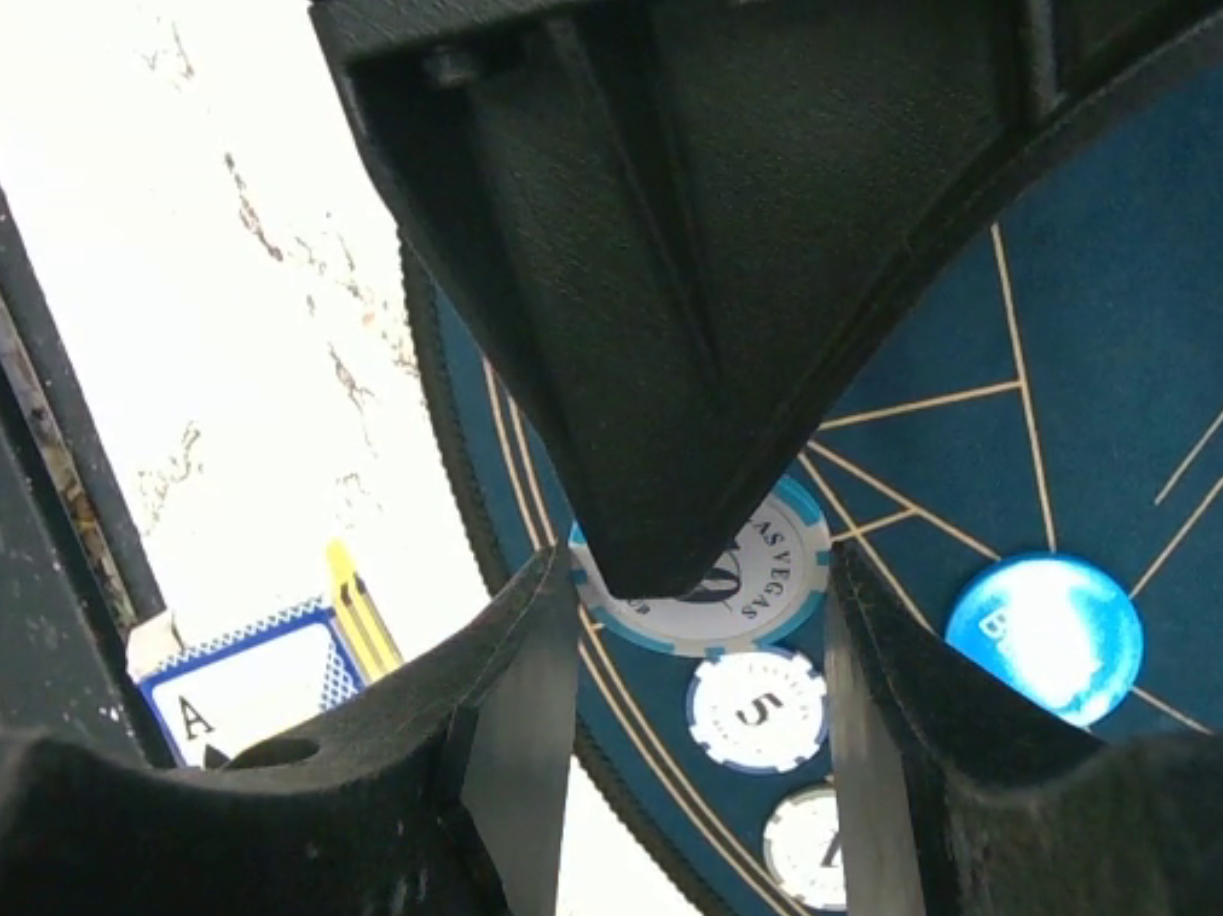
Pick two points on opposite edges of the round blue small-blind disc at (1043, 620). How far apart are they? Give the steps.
Physical size ~ 5.0 cm
Edges: (976, 575), (1133, 680)
Size in pixels = sqrt((1133 - 976)**2 + (680 - 575)**2) = 189 px
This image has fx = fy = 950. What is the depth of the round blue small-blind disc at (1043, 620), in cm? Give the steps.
Distance from the camera = focal length * physical size / size in pixels = 950 * 5.0 / 189 = 25.1 cm
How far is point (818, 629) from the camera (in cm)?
25.3
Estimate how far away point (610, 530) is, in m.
0.123
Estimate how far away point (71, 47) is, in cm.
24.2
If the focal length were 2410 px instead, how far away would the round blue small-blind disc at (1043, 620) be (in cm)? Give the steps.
Distance from the camera = focal length * physical size / size in pixels = 2410 * 5.0 / 189 = 63.8 cm
